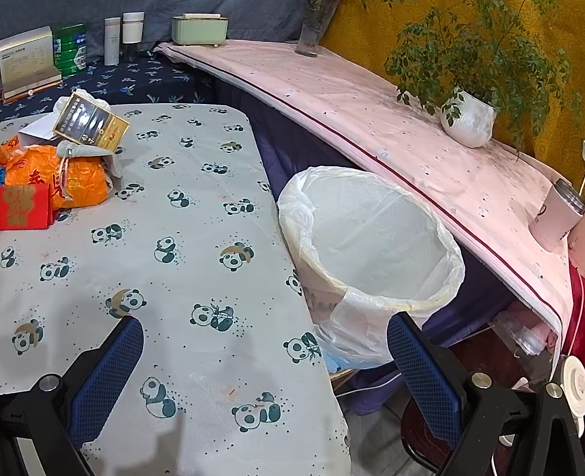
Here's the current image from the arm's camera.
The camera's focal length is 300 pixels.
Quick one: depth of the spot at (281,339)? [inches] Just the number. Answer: 9.6
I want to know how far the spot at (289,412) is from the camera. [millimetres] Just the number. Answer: 200
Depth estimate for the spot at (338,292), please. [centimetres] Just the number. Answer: 27.9
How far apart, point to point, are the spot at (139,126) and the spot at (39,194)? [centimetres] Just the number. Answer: 25.2
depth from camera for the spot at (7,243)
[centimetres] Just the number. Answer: 22.5
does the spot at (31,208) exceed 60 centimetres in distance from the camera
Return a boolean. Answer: false
